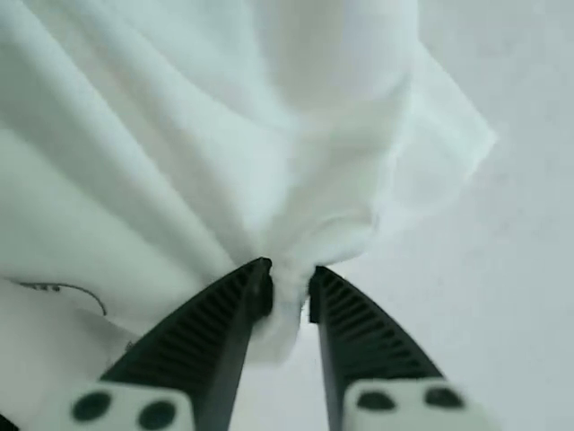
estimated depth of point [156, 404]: 7.3 centimetres
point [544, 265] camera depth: 14.7 centimetres
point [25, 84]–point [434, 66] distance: 11.9 centimetres
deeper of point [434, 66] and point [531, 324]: Point [531, 324]
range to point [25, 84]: 11.8 centimetres
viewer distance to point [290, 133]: 12.4 centimetres
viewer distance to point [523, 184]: 13.3 centimetres
